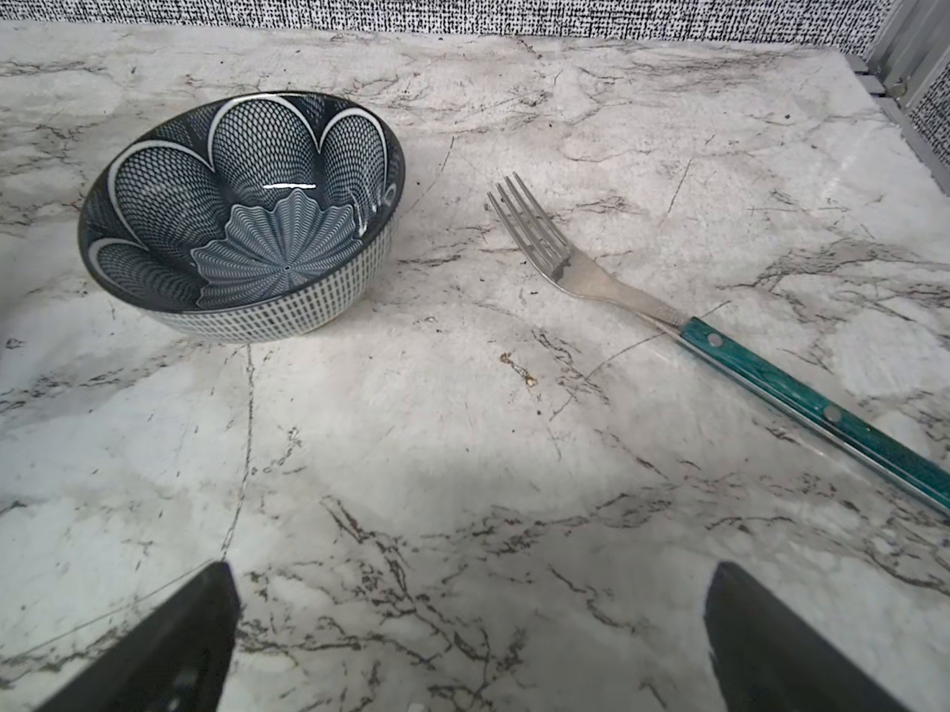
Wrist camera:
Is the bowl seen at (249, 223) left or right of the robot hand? left
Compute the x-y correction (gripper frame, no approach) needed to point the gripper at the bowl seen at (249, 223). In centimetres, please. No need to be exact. left by 11; up by 3
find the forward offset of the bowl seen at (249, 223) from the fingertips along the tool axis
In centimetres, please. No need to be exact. 15
